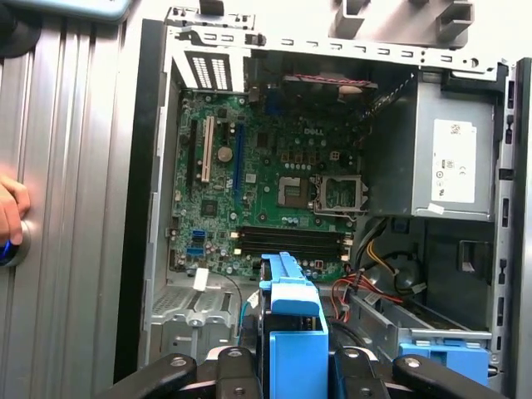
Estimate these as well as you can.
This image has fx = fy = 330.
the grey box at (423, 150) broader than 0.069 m yes
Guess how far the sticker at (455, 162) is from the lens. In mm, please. Around 312 mm.
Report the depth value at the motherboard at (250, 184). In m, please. 0.441 m.
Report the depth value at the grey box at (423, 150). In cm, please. Estimated at 31.0 cm.
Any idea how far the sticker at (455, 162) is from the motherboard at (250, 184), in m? It comes to 0.240 m.
